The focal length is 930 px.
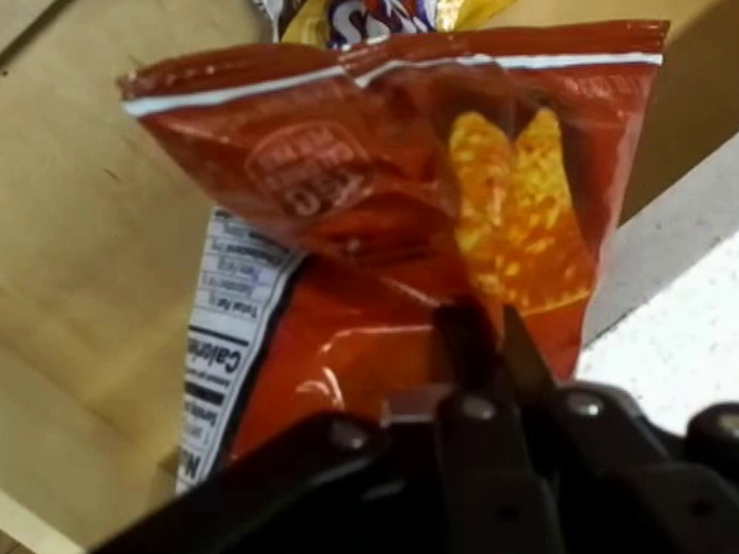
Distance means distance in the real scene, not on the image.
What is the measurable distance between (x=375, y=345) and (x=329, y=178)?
0.106 feet

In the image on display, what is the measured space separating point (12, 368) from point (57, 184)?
0.085 meters

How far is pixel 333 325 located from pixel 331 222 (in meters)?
0.021

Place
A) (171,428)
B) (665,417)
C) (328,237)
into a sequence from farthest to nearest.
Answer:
(171,428) → (665,417) → (328,237)

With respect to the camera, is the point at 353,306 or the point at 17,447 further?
the point at 17,447

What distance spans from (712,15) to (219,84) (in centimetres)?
30.6

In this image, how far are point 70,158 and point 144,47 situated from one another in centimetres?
5.5

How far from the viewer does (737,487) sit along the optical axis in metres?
0.118

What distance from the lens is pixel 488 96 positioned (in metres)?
0.153

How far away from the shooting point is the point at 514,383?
0.140 meters

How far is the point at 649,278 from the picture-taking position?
26.6 cm

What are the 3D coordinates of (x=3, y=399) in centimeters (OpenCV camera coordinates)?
(-15.1, 5.1, 37.7)

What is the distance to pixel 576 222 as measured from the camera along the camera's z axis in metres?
0.159

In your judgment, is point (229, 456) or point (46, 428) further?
point (46, 428)

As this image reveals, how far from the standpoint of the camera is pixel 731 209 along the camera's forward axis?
26.5 centimetres

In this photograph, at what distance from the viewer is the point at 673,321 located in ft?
0.875

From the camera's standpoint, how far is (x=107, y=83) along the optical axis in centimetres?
36.1

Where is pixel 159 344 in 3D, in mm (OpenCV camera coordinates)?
(-95, 30, 415)

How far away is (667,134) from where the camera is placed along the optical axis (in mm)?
413

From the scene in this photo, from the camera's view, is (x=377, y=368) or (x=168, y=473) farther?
(x=168, y=473)

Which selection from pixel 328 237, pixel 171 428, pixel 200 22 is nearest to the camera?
pixel 328 237

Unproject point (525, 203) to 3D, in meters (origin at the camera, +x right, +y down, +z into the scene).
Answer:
(0.025, -0.012, 0.154)

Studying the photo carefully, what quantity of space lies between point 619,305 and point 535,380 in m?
0.134
